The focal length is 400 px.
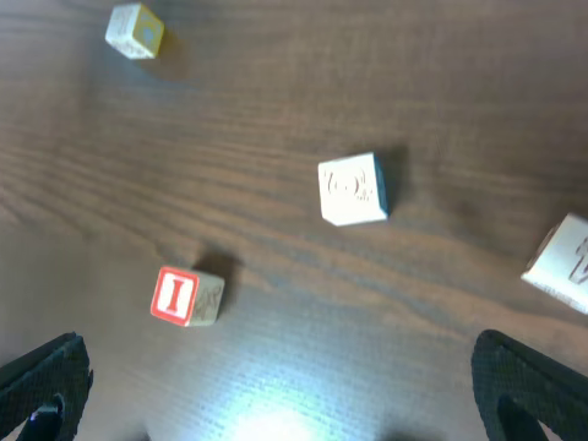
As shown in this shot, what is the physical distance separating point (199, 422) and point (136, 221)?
0.150 m

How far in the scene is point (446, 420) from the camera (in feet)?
0.653

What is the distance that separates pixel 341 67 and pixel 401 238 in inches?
4.65

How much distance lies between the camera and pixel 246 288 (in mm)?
254

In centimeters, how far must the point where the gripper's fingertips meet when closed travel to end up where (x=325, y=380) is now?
14.3

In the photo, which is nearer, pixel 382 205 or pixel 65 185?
pixel 382 205

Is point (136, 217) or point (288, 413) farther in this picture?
point (136, 217)

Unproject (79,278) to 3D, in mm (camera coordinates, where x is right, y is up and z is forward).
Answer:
(-174, -47, 311)

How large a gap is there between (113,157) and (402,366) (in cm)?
26.8

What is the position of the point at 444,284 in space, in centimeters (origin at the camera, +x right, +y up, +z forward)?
(7.8, -3.4, 21.2)

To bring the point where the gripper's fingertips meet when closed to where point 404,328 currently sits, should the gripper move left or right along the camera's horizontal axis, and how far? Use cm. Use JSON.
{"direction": "right", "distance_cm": 6.4}

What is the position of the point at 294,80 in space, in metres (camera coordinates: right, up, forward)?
(0.000, 0.096, 0.271)

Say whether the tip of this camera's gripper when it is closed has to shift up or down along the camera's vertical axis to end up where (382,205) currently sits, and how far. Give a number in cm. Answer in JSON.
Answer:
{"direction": "up", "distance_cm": 4.3}

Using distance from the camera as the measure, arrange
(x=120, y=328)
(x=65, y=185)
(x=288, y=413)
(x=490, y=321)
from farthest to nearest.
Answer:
(x=65, y=185)
(x=120, y=328)
(x=288, y=413)
(x=490, y=321)

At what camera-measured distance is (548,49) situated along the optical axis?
0.215 metres

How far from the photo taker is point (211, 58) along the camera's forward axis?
11.95 inches

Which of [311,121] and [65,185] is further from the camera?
[65,185]

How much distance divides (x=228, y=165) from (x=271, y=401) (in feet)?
0.508

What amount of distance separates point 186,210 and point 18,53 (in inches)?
12.02

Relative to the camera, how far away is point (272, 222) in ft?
0.840

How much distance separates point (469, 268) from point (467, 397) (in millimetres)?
63

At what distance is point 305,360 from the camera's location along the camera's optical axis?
231mm

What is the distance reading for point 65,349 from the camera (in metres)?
0.088

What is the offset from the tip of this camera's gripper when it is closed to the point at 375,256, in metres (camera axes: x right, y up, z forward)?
(0.051, 0.014, 0.133)

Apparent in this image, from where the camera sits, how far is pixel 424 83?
9.31 inches

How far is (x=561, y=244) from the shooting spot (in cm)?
17.0

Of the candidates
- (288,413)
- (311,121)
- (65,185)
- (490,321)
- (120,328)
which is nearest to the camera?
(490,321)
